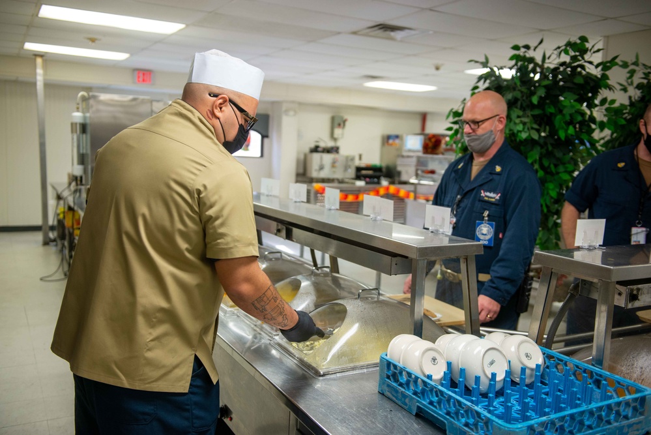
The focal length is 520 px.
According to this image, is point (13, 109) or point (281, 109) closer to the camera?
point (13, 109)

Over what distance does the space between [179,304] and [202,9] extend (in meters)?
3.60

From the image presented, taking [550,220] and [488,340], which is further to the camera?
[550,220]

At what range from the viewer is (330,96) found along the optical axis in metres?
9.80

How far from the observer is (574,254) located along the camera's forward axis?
1612 millimetres

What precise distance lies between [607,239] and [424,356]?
6.04ft

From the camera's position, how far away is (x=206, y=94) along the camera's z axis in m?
1.45

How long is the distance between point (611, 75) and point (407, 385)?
4.24 metres

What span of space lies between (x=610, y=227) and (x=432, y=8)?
83.6 inches

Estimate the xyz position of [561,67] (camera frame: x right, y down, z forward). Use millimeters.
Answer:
(1596, -1014, 3541)

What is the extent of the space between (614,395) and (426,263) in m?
0.59

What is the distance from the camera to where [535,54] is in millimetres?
5633

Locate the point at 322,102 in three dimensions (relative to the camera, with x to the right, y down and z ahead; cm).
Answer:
(-6, -217, 984)

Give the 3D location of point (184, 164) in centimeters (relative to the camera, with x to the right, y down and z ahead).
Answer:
(-34, -13, 126)

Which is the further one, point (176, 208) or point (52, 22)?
point (52, 22)

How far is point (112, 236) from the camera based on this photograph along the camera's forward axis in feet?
4.22

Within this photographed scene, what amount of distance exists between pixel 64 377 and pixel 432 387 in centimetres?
306

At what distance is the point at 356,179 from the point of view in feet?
34.7

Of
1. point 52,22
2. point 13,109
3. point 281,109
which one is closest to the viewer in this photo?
point 52,22

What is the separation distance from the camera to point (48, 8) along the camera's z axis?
447 cm

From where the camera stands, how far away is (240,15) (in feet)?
14.4

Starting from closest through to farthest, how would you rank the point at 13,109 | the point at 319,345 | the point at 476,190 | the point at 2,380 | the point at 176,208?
the point at 176,208
the point at 319,345
the point at 476,190
the point at 2,380
the point at 13,109

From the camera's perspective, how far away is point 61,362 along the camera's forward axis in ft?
12.2
